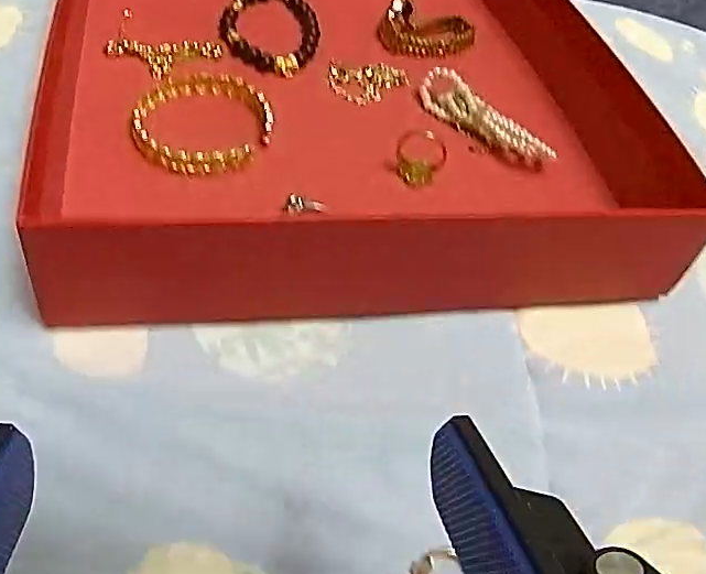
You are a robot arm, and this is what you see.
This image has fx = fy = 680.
For the spot at [473, 554] versus the spot at [128, 79], closer to the camera is the spot at [473, 554].
In this image, the depth of the spot at [106, 556] is roughly 16.1 cm.
From where the picture was taken, the spot at [72, 472] is about 17.3 cm away.
Of the two, the spot at [358, 405] and the spot at [119, 109], the farther is the spot at [119, 109].
Straight-line distance, the spot at [72, 472] to the spot at [556, 166]: 23.9 cm.
In this image, the depth of the spot at [556, 166] is roughly 30.2 cm.
